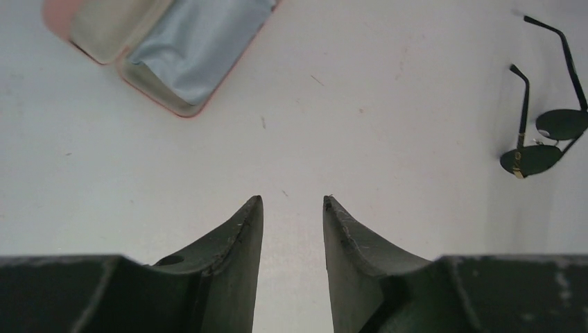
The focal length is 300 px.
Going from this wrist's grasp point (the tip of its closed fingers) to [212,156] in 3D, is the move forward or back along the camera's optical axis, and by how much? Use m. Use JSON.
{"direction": "forward", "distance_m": 0.109}

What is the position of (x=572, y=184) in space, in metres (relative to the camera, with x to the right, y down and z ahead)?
(0.435, 0.026, 0.463)

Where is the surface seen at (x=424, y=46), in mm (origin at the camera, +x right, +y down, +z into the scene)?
(142, -135, 328)

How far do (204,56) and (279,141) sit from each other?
97mm

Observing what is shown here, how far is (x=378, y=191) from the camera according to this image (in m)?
0.327

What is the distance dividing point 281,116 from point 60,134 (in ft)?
0.564

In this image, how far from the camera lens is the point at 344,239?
0.296 ft

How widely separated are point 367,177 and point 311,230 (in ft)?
0.271

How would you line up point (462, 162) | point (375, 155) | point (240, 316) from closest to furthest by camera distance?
point (240, 316) < point (375, 155) < point (462, 162)

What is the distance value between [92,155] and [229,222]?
0.179m

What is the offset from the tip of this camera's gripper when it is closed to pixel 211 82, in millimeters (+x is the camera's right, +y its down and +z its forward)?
(-65, -86, 89)

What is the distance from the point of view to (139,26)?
0.215 metres

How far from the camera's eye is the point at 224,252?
8.0 cm

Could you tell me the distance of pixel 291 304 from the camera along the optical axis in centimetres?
30.4

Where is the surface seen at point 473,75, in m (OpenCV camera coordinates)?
(0.218, -0.112, 0.360)

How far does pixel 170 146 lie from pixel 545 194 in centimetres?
51.8

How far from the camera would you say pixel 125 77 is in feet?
0.714

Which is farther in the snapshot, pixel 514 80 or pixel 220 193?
pixel 514 80

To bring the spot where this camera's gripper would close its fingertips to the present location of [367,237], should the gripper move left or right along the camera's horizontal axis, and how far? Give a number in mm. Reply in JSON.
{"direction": "right", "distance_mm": 24}

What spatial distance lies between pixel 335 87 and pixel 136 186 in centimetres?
20.0

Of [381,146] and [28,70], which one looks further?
[381,146]

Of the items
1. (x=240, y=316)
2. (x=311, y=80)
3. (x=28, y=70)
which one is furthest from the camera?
(x=311, y=80)

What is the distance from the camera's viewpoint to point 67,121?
0.714 feet

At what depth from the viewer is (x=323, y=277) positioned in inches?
12.39

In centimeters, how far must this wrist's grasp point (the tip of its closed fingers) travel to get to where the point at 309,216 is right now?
15.5

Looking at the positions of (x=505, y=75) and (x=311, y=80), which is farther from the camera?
(x=505, y=75)

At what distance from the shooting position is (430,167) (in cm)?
35.1
